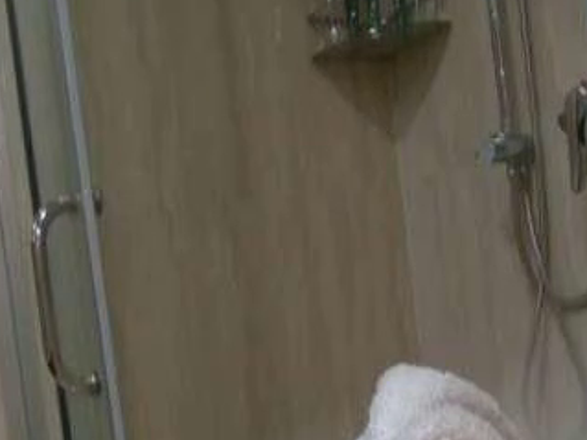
Q: Give a pixel on the towel, and its distance along the optical axis in m.
A: x=425, y=435, 0.17 m
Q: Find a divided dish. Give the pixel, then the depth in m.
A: I can't see the divided dish here.
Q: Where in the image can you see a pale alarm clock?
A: The camera can't see the pale alarm clock from here.
Q: From where this photo was taken, how far away is point x=367, y=183?
A: Around 1.41 m
Q: From the camera, how far is point x=164, y=10?
A: Around 1.22 m
